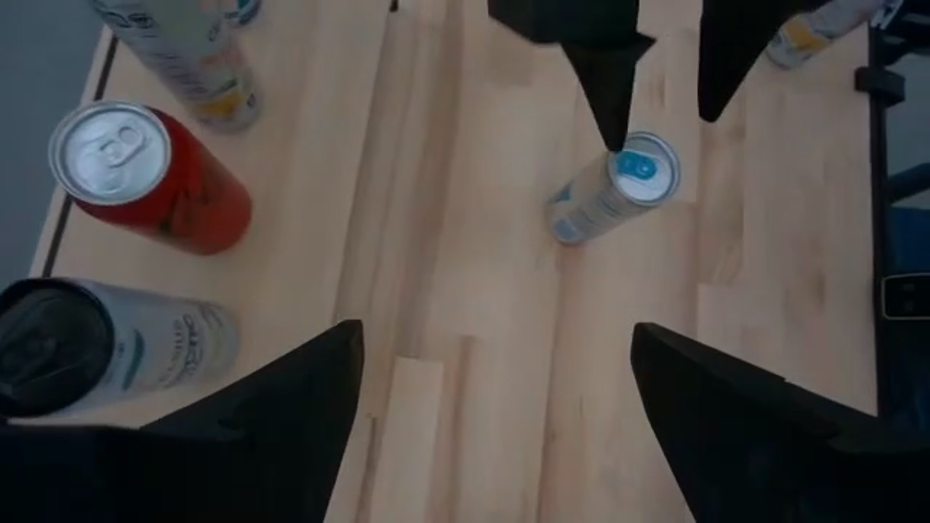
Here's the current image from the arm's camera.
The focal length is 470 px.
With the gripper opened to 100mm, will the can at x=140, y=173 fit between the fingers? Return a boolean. True
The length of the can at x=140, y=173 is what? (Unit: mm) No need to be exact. 123mm.
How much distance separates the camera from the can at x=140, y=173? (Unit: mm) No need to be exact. 232mm.
